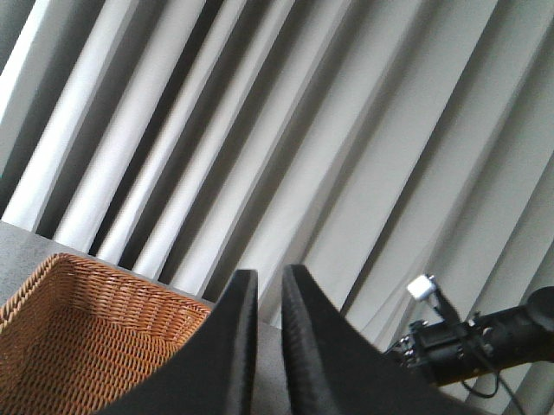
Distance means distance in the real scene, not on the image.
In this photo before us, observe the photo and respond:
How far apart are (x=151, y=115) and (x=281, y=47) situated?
0.279 meters

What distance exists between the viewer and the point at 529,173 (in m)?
0.915

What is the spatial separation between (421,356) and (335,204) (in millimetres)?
468

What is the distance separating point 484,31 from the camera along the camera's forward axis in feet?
2.911

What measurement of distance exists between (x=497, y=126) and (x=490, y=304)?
1.275 ft

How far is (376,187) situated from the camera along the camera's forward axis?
2.930ft

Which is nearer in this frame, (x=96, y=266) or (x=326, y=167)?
(x=96, y=266)

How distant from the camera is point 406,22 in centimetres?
83.3

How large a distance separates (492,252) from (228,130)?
24.64 inches

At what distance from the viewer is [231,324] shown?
0.278 ft

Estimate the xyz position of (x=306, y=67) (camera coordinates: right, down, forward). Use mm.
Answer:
(57, -233, 820)

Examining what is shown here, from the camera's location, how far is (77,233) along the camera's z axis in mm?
779

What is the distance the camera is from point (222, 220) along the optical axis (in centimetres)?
84.2

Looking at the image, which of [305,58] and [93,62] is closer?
[93,62]

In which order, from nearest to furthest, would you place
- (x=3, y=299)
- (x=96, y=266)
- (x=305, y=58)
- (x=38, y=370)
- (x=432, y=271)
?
1. (x=38, y=370)
2. (x=3, y=299)
3. (x=96, y=266)
4. (x=305, y=58)
5. (x=432, y=271)

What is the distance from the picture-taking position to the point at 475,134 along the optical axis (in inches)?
35.20

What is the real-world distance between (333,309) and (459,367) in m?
0.431

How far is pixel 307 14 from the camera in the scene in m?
0.814

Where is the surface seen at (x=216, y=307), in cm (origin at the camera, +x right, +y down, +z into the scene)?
(-1.3, 2.6, 9.4)

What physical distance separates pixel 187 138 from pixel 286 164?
0.203 meters

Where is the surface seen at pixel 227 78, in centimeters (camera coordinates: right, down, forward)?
(-9.5, -20.9, 80.5)

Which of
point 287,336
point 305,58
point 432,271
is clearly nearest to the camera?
point 287,336

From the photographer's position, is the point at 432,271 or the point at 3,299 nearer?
the point at 3,299
